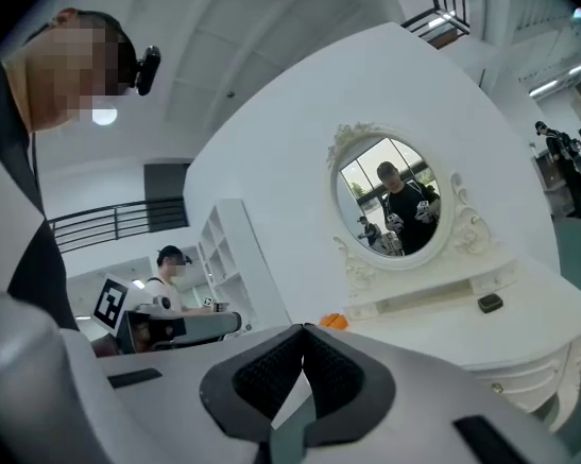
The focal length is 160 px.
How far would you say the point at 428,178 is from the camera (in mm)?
489

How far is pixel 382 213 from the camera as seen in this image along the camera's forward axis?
2.123ft

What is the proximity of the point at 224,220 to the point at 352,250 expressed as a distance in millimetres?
1009

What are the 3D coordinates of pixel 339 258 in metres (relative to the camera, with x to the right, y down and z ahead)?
(0.259, 0.141, 0.817)

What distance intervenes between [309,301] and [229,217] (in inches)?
35.84

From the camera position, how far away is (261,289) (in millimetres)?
1198

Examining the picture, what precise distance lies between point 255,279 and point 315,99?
1.275 metres

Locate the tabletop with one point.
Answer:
(496, 333)

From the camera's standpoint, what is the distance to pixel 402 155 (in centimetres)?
54.5

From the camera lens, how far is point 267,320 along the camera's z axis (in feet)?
3.690

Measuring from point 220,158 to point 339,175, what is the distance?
57.27 inches

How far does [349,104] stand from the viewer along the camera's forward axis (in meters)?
0.635

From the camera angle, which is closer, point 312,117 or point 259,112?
point 312,117

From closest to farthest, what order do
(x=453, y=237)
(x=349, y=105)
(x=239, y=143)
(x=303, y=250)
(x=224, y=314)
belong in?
(x=224, y=314)
(x=453, y=237)
(x=349, y=105)
(x=303, y=250)
(x=239, y=143)

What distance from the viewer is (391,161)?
1.916 ft

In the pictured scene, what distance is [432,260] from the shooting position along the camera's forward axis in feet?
1.623

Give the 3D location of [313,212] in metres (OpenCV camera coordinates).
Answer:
(0.131, -0.109, 0.897)

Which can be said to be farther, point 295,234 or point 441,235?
point 295,234
